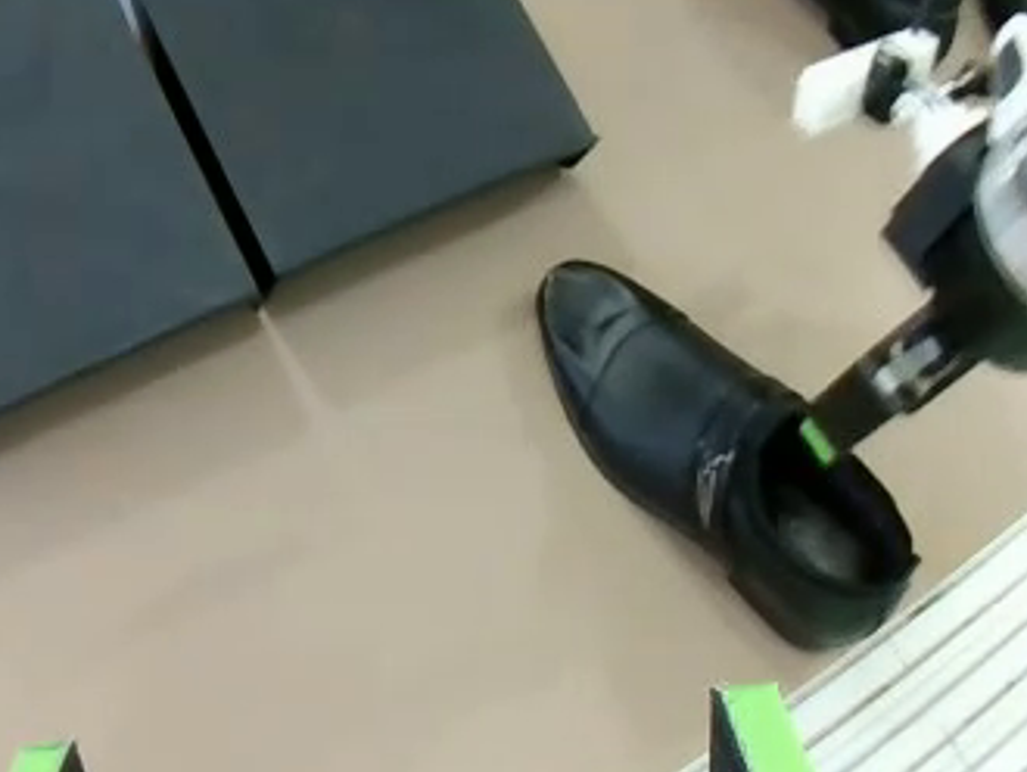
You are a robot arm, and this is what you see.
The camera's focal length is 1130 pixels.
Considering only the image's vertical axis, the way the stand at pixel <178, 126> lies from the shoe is up.
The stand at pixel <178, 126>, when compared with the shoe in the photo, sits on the left.
